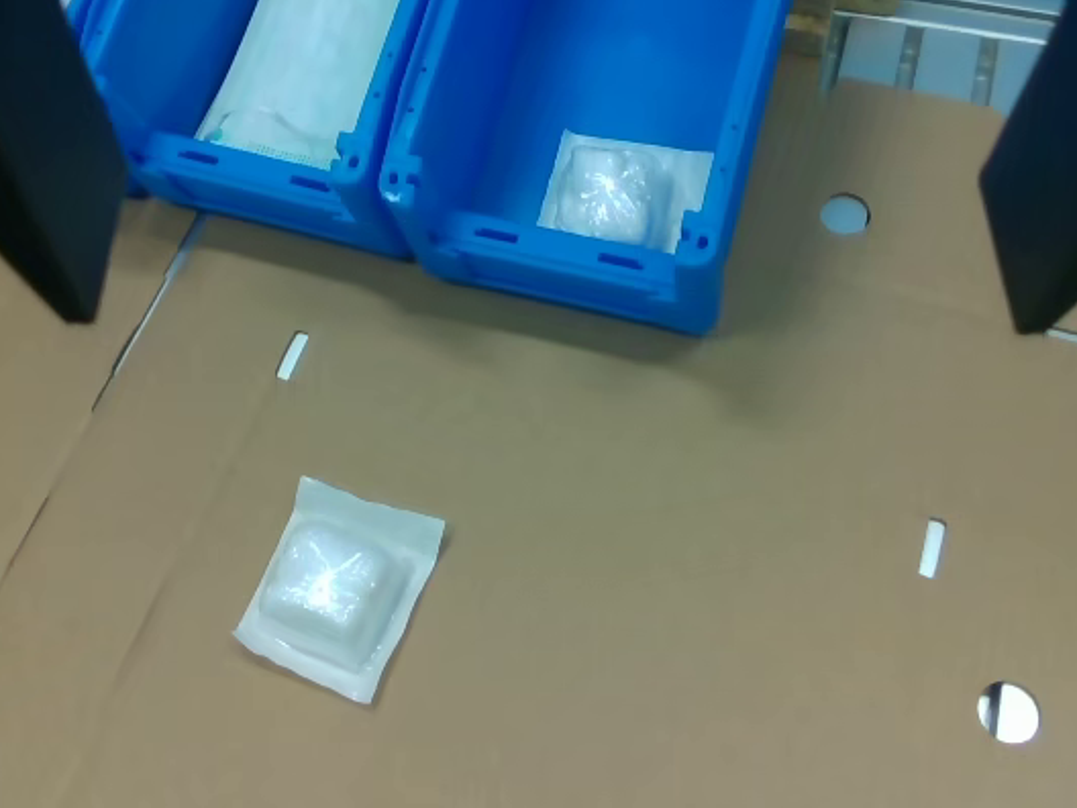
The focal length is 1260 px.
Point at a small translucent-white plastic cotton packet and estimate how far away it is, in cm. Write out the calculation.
Position in the image: (351, 564)
Edge pixels: (301, 675), (375, 504)
Size in the image = √((375 − 301)² + (675 − 504)²) = 186 px
True size ≈ 8.0 cm
Distance from the camera = focal length × true size / size in the image = 1260 × 8.0 / 186 = 54.2 cm
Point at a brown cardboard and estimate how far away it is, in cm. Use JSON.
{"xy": [678, 609], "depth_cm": 55.4}
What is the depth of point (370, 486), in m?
0.595
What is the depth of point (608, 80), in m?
0.671
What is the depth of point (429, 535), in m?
0.573
